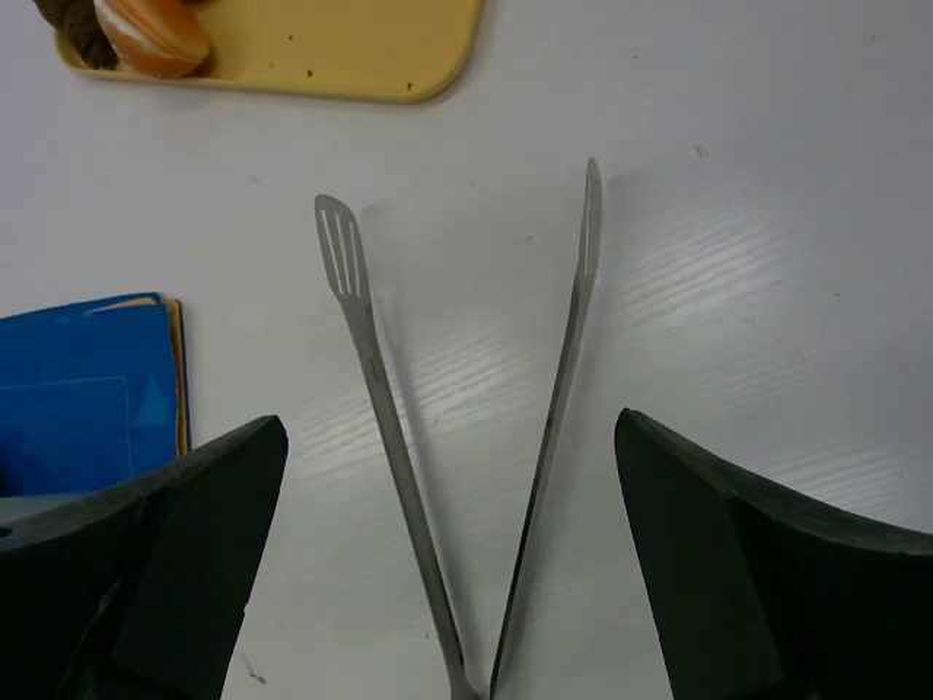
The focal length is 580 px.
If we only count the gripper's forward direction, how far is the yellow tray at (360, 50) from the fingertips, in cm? 26.7 cm
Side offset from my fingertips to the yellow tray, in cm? left 5.6 cm
